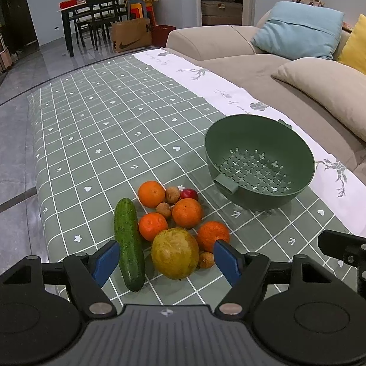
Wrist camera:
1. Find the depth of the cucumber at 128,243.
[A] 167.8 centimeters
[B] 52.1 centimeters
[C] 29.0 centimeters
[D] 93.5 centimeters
C
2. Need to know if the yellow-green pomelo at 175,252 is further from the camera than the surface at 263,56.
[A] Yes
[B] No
B
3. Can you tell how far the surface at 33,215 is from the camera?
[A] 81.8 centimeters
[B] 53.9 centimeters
A
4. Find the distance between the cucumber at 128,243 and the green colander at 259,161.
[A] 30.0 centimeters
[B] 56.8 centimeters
A
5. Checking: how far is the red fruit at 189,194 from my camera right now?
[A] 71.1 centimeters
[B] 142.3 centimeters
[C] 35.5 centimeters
C
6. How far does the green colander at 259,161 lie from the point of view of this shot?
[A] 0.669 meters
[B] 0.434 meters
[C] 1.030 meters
B
